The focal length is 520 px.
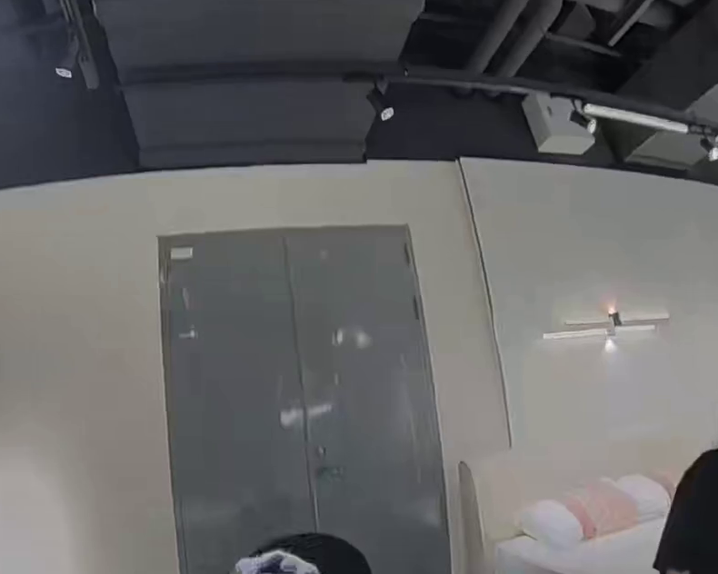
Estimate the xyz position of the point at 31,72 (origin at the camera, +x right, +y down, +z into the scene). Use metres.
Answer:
(-2.170, -1.586, 2.912)

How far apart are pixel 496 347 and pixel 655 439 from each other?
4.386 feet

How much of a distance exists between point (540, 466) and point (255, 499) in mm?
1549

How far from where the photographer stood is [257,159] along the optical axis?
9.742 feet

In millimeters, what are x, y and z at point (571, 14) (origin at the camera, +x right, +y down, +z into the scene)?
(1655, -2057, 3429)

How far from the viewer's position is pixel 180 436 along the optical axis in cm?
244.6

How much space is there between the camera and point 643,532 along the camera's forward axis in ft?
6.794

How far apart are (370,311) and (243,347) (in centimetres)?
73.9

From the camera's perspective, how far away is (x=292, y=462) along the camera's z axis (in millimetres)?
2549

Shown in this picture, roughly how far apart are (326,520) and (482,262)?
5.822ft

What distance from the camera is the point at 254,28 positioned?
2016 millimetres

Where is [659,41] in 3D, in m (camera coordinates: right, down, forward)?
(2.405, -1.954, 3.410)

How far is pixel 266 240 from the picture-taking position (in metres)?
2.899

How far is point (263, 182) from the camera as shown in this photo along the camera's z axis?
9.876ft

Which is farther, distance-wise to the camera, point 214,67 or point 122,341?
point 122,341

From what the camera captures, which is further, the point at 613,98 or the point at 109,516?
the point at 613,98

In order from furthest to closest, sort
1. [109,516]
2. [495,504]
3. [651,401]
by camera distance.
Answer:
[651,401] → [495,504] → [109,516]

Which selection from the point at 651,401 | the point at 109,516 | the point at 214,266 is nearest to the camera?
the point at 109,516

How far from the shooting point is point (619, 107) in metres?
2.734

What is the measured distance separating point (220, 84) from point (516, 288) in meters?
2.075

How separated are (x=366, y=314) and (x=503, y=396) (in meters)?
0.936

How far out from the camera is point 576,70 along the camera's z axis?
393.2cm

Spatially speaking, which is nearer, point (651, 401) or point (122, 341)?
point (122, 341)
